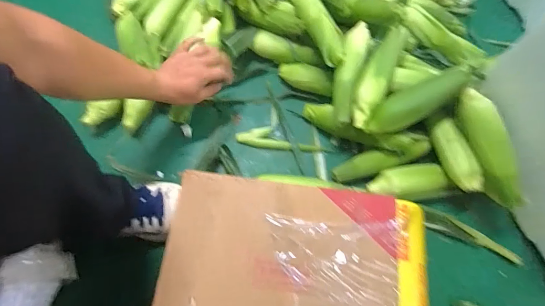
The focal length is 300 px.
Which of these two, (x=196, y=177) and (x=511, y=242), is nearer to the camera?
(x=196, y=177)

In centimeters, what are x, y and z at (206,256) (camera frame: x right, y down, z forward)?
(-8.4, 13.2, 38.3)

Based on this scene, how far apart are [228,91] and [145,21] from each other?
0.263 m

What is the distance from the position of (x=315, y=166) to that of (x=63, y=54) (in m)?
0.469

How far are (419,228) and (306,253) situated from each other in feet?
0.812

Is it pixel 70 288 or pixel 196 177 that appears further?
pixel 70 288

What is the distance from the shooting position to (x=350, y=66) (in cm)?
58.6

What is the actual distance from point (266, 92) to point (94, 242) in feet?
1.490

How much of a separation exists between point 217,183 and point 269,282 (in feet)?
0.476

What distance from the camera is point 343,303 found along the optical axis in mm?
369

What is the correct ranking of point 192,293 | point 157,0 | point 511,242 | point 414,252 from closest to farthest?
point 192,293, point 414,252, point 511,242, point 157,0

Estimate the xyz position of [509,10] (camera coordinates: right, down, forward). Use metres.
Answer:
(0.641, -0.387, 0.812)

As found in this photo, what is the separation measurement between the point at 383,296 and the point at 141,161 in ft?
1.705

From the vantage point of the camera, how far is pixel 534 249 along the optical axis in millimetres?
568

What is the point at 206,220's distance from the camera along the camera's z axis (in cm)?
39.6

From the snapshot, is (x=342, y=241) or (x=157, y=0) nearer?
(x=342, y=241)

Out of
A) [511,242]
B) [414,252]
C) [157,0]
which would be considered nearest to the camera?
[414,252]

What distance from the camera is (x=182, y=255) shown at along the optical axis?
38.4 centimetres

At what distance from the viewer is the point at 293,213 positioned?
0.402 m

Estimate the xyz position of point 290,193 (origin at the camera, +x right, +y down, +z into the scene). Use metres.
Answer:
(0.025, 0.056, 0.413)

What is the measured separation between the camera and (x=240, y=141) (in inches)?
25.62

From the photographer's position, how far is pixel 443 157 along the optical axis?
57.4 cm

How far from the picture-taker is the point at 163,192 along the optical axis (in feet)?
1.813
